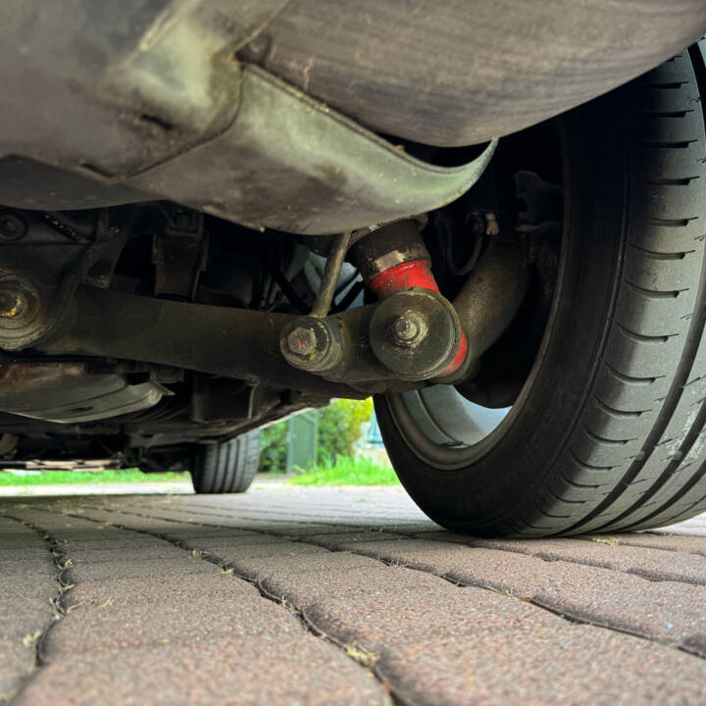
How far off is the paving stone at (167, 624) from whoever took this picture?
About 58.9 cm from the camera.
